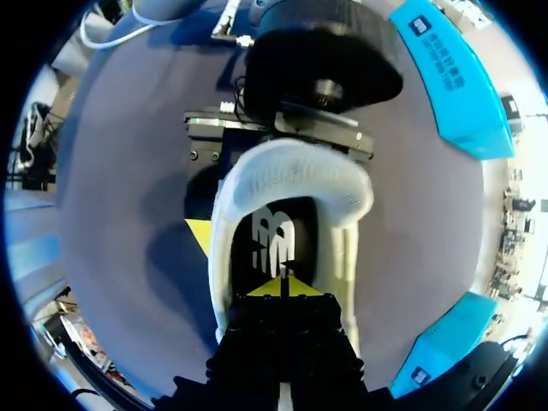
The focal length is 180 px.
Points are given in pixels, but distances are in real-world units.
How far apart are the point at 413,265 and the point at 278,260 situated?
21.8 centimetres

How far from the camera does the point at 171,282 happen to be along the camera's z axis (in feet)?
0.472

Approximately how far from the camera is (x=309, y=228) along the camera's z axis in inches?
4.59

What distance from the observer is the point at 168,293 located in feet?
0.469

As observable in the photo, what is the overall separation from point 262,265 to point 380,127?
0.663 ft

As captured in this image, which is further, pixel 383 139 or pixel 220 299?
pixel 383 139

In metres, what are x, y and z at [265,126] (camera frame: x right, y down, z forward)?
(-0.013, -0.054, 0.105)

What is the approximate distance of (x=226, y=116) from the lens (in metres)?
0.096

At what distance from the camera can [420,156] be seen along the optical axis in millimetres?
200

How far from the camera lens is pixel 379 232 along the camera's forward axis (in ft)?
0.619

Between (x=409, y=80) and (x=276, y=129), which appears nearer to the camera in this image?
(x=276, y=129)

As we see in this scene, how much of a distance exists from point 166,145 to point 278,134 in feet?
0.375

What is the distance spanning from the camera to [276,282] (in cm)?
9.5

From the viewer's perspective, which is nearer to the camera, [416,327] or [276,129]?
[276,129]

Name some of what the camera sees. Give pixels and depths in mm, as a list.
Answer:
- black insole [274,236]: 119 mm

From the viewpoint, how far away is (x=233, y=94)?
145 millimetres

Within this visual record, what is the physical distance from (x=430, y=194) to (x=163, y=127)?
35.0 centimetres

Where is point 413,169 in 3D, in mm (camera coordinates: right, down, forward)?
(172, -55, 197)
